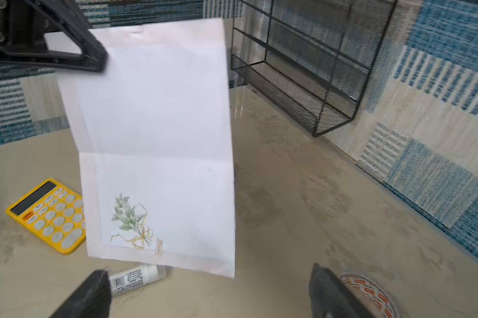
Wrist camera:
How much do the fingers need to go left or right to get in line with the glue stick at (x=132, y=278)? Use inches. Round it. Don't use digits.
Left by four inches

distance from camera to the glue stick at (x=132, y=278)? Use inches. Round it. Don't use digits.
Fifteen inches

